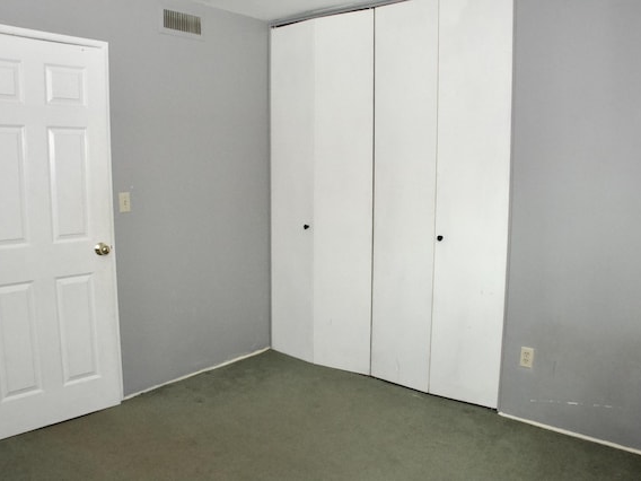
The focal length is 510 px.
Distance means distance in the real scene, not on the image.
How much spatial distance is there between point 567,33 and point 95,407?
3.23 metres

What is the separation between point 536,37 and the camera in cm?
265

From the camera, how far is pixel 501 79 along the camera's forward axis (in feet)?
9.10

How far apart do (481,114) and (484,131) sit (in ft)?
0.32

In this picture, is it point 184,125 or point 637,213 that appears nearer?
point 637,213

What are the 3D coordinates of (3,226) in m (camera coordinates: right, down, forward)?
(-1.57, -0.07, 2.55)

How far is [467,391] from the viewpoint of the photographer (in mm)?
3045

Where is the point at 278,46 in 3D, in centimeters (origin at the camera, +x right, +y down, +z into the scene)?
(-30, -138, 364)

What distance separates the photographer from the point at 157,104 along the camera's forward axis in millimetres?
3104

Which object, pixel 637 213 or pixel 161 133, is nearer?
pixel 637 213

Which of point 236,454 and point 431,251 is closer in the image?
point 236,454

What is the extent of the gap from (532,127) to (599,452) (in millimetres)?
1680

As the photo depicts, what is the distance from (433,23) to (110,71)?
186 cm

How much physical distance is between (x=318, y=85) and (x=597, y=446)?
8.74 ft

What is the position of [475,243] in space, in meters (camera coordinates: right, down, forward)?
(0.89, 0.02, 2.95)

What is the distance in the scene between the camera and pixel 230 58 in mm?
3483

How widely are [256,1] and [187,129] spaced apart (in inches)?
35.7

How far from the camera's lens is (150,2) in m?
3.02

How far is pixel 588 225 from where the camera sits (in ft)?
8.48

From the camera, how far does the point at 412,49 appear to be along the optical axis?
3060mm

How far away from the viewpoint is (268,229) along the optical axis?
3855 mm
